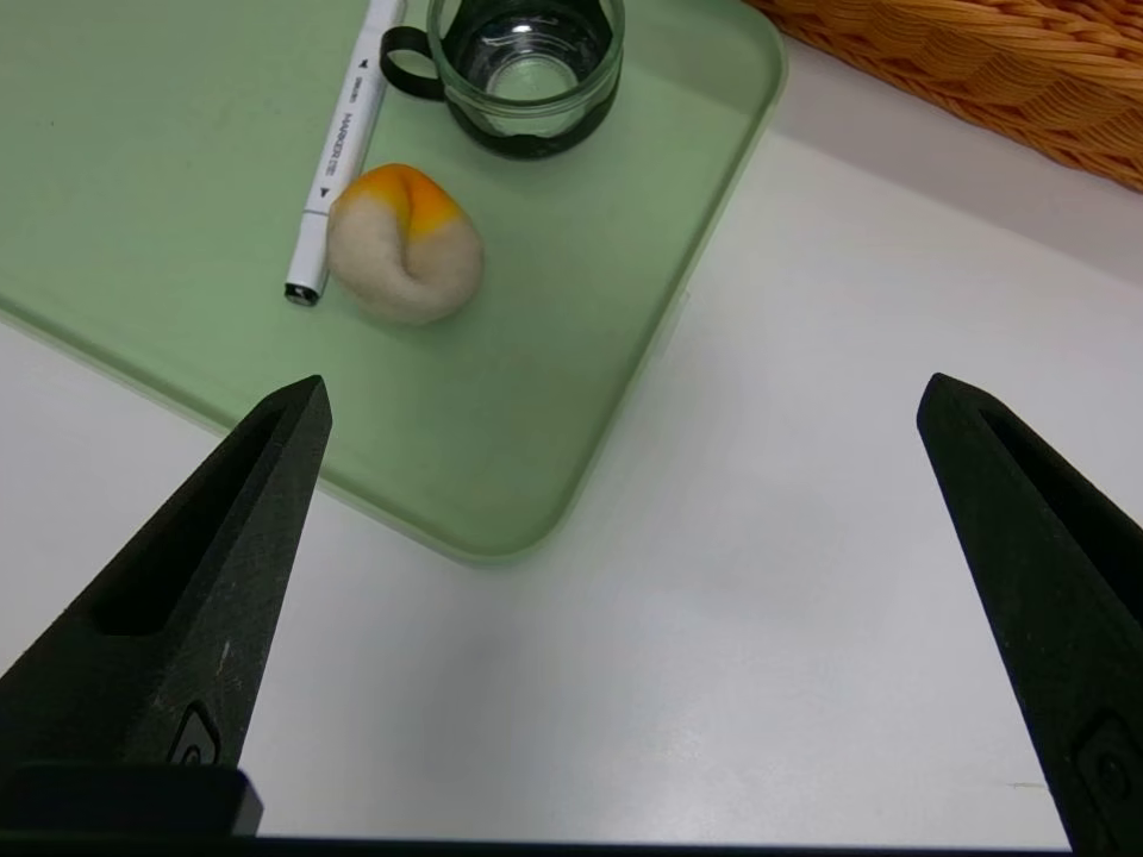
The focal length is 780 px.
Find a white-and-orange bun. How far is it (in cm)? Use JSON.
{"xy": [403, 239], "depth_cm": 29.0}
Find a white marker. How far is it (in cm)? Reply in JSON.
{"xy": [355, 111], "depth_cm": 33.1}
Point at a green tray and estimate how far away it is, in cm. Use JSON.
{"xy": [58, 146], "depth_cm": 34.6}
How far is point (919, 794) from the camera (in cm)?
28.8
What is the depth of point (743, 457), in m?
0.314
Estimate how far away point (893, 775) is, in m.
0.289
